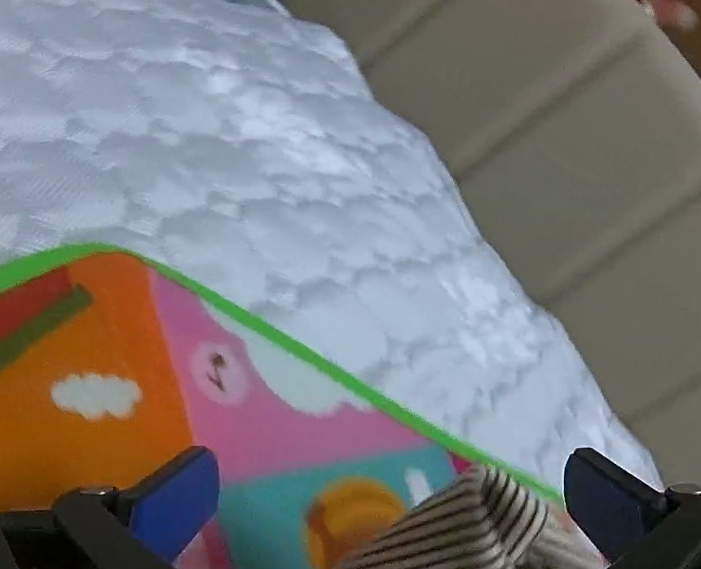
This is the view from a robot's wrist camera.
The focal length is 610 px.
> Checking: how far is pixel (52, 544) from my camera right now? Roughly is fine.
Roughly 8 cm
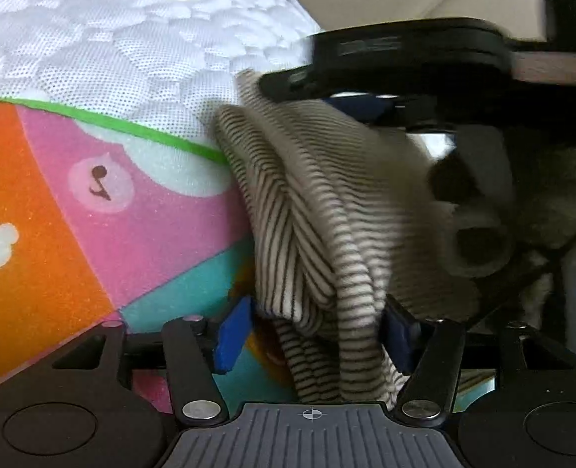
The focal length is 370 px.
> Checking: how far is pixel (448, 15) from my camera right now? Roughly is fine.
Roughly 47 cm
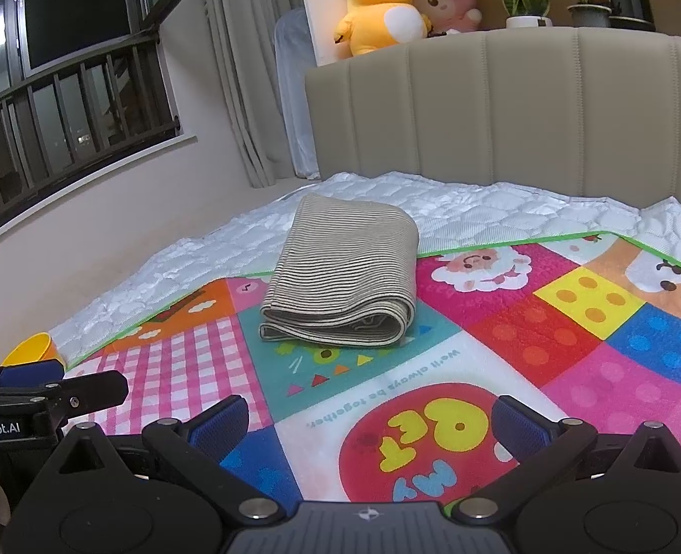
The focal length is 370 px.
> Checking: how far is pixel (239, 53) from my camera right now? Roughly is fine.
Roughly 144 cm
